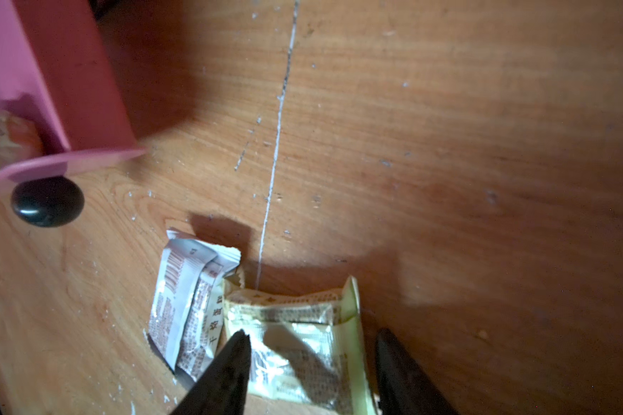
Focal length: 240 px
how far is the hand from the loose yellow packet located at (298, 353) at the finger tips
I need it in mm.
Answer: 7 mm
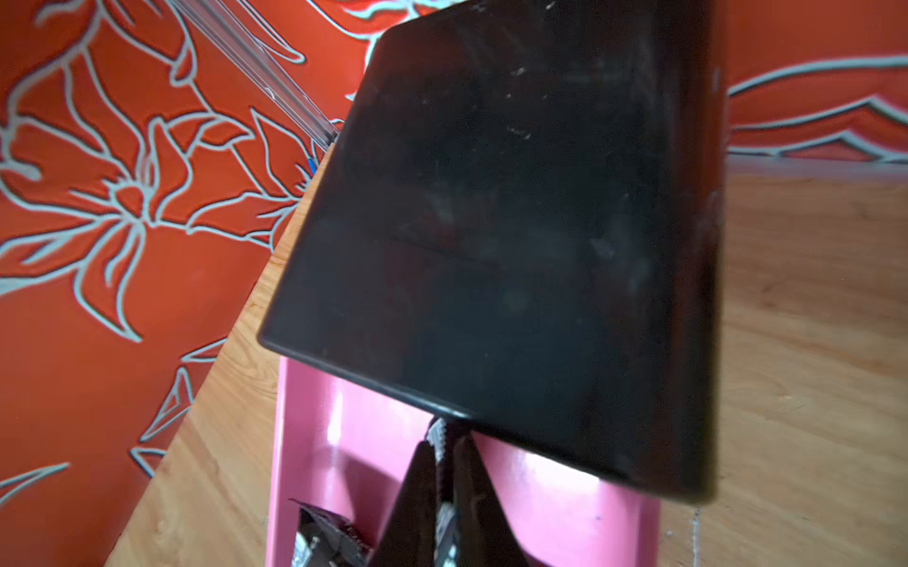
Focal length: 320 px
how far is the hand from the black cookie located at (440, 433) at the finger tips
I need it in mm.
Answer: 7 mm
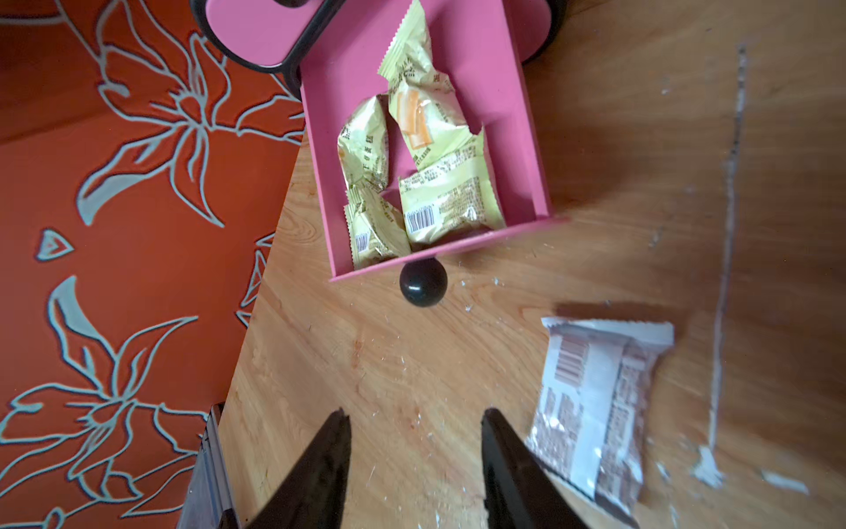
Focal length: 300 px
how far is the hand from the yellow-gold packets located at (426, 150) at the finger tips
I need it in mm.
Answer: 140 mm
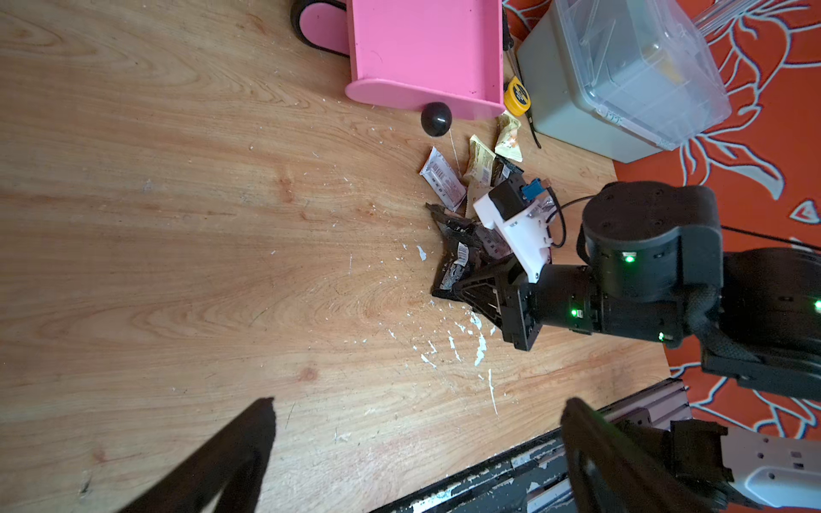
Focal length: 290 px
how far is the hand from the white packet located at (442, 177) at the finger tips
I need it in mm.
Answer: 319 mm
